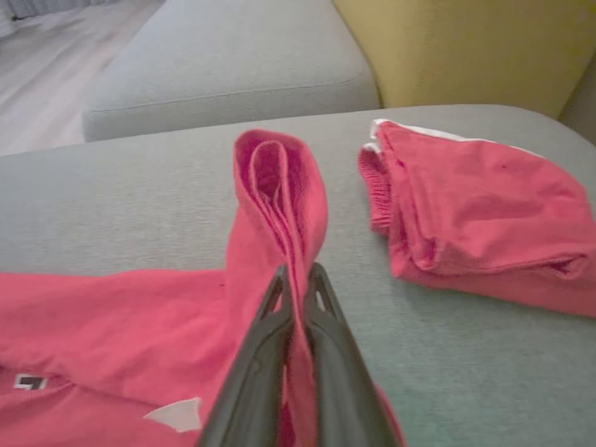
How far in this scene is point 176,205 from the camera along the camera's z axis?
267 millimetres

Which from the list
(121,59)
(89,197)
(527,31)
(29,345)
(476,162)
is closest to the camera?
(29,345)

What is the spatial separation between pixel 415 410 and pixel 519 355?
73 mm

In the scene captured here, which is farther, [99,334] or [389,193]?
[389,193]

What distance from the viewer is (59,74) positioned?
1728 millimetres

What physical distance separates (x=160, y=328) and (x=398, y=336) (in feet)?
0.48

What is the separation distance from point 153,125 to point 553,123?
1.957 feet

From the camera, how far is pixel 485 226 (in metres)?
0.18

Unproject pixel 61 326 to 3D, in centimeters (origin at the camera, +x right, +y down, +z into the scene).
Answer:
(-15.1, 6.5, 18.6)

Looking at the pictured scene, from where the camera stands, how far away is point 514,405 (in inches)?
6.09

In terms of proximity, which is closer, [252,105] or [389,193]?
[389,193]

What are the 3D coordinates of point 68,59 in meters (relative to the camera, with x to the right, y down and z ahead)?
(-1.413, -1.013, 1.900)

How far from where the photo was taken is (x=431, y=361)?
17.1cm

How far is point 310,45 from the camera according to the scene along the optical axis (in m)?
0.61

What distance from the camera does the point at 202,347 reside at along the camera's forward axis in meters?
0.17

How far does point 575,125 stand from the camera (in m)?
0.54

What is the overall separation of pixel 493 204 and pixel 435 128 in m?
0.18

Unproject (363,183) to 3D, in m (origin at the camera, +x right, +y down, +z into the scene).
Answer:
(0.058, -0.035, 0.276)

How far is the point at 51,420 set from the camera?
151mm

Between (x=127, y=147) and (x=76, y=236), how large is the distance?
0.15m

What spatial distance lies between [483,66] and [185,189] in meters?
0.48

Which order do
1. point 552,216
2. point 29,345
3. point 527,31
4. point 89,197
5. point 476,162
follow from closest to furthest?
point 29,345 → point 552,216 → point 476,162 → point 89,197 → point 527,31
